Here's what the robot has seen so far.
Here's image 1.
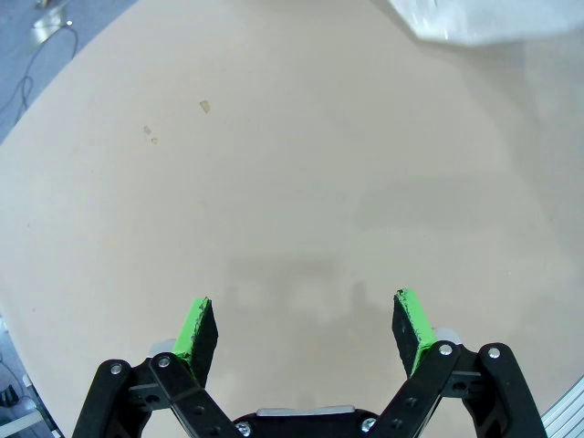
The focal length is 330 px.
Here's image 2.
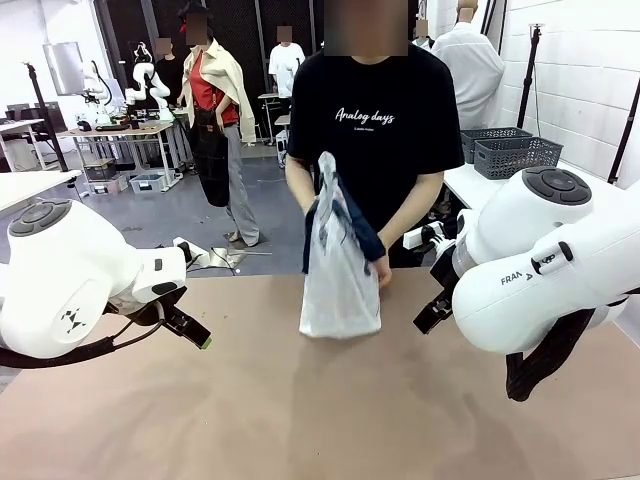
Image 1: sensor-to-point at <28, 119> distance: 308 millimetres
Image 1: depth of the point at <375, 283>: 235 millimetres
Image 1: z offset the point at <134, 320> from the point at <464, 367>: 176 millimetres
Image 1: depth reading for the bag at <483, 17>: 231 millimetres
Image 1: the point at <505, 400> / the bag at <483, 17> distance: 316 millimetres
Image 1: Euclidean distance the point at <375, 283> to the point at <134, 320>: 208 millimetres
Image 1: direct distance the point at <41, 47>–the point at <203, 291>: 2280 millimetres
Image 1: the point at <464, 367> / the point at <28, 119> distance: 478 millimetres
